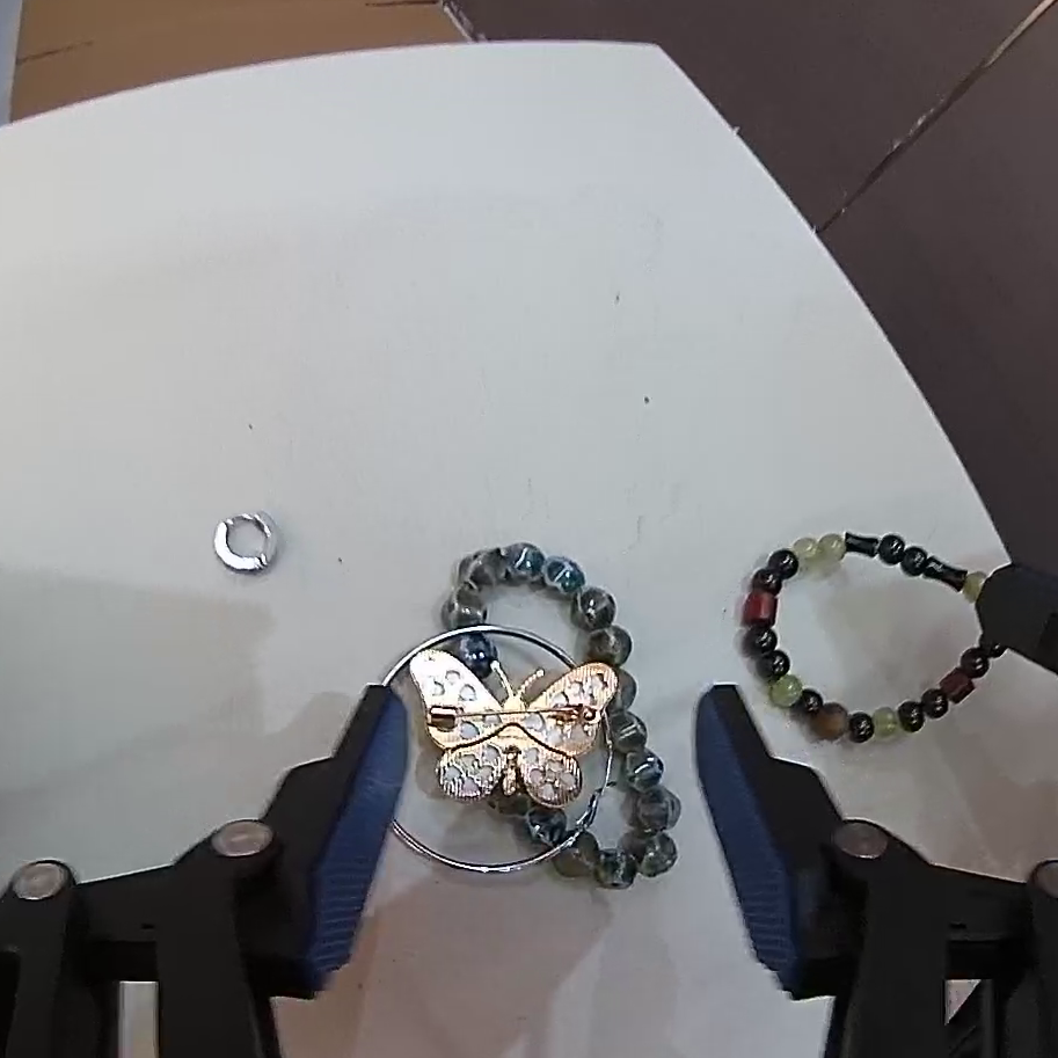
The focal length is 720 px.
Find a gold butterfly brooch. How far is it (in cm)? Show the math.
Location: (512, 744)
Endpoints: (426, 723), (596, 737)
Size in pixels = sqrt((596 - 426)^2 + (737 - 723)^2) = 171 px
Real size: about 3.5 cm
Depth = focal length * real size / size in pixels = 720 * 3.5 / 171 = 14.7 cm
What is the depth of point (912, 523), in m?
0.210
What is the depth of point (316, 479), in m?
0.150
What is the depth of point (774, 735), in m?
0.167
